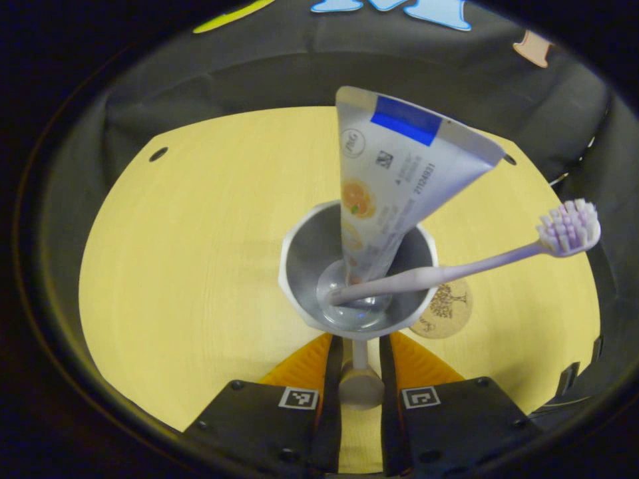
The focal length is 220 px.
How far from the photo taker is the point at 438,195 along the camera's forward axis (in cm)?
5.9

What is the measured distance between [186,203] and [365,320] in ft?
1.102

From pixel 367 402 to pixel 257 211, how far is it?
0.900ft

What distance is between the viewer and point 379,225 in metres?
0.079

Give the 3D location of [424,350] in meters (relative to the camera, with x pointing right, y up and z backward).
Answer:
(0.059, -0.077, -0.100)

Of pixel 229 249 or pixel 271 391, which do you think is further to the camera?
pixel 229 249

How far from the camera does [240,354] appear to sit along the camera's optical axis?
0.202m

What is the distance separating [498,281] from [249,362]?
361 mm

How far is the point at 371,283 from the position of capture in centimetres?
10.5

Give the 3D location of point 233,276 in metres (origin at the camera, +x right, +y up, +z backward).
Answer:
(-0.109, -0.050, -0.247)

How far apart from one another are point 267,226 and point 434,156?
0.247m

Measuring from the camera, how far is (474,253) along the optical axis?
0.831 feet

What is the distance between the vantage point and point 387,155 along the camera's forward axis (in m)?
0.059

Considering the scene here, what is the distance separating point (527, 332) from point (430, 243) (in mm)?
312

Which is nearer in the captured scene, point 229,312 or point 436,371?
point 436,371

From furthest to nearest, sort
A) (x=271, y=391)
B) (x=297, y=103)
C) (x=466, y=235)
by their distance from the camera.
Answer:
1. (x=297, y=103)
2. (x=466, y=235)
3. (x=271, y=391)

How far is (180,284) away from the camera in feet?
0.798

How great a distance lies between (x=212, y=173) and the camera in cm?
33.2

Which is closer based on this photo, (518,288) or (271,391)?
(271,391)

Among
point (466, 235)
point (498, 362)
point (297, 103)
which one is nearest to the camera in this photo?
point (498, 362)

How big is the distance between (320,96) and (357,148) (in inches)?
22.13

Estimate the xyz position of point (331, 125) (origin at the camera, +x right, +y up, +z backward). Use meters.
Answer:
(0.012, 0.267, -0.382)

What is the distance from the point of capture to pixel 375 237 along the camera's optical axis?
0.086 metres
